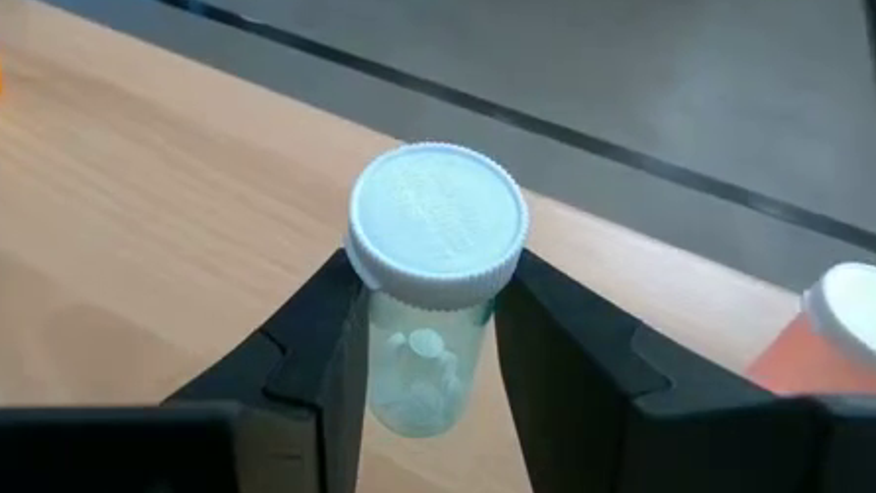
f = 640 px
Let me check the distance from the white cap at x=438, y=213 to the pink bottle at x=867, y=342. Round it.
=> 11 centimeters
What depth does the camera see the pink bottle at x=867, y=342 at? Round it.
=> 13 centimeters
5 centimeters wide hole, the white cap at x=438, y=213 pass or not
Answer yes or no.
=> yes
